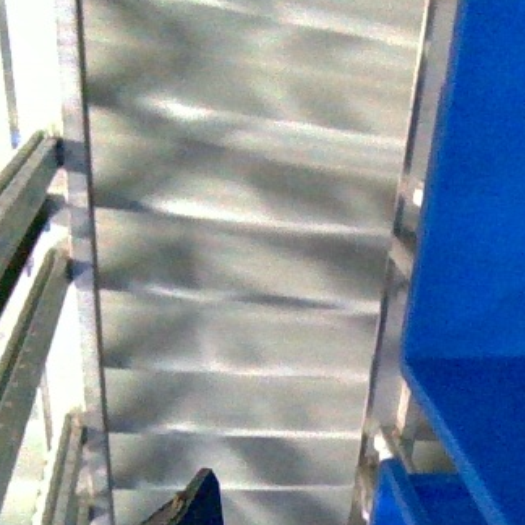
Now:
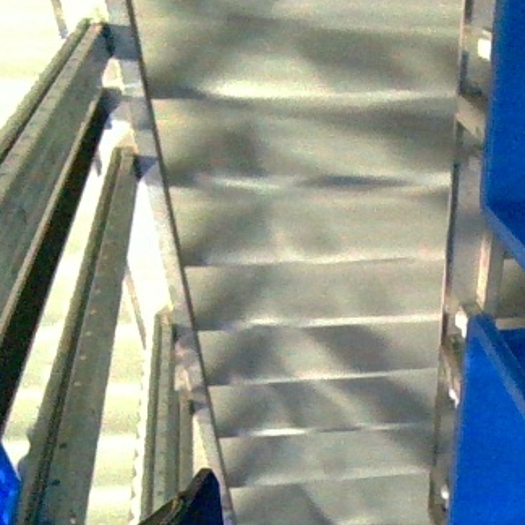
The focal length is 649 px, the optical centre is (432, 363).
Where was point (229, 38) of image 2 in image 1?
[179, 160]
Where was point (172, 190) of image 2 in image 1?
[102, 294]
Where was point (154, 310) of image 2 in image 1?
[66, 410]
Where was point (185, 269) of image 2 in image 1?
[104, 371]
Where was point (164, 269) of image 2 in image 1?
[82, 371]
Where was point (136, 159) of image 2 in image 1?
[70, 262]
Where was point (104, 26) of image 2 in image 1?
[57, 140]
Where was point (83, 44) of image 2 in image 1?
[35, 156]
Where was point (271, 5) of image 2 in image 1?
[224, 137]
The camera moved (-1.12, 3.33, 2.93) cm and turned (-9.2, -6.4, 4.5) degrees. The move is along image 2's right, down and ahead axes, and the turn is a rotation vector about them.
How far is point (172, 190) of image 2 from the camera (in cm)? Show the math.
In image 1: (102, 294)
Lens distortion: small
With the camera's turn undone = (102, 294) rotated by (9.2, 6.4, -4.5) degrees = (173, 215)
Disparity in y = 215 - 190 = 25 px
Pixels from centre = 215 - 363 = -148 px
Depth = (focal length · move down - pixels from centre · move ahead) / disparity = (649 · 3.33 - (-148) · 2.93) / 25 = (2161.17 - (-433.64)) / 25 = 2594.81 / 25 = 103.8 cm
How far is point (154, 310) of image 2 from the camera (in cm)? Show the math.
In image 1: (66, 410)
Lens distortion: small
With the camera's turn undone = (66, 410) rotated by (9.2, 6.4, -4.5) degrees = (157, 330)
Disparity in y = 330 - 310 = 20 px
Pixels from centre = 330 - 363 = -33 px
Depth = (focal length · move down - pixels from centre · move ahead) / disparity = (649 · 3.33 - (-33) · 2.93) / 20 = (2161.17 - (-96.69)) / 20 = 2257.86 / 20 = 112.9 cm
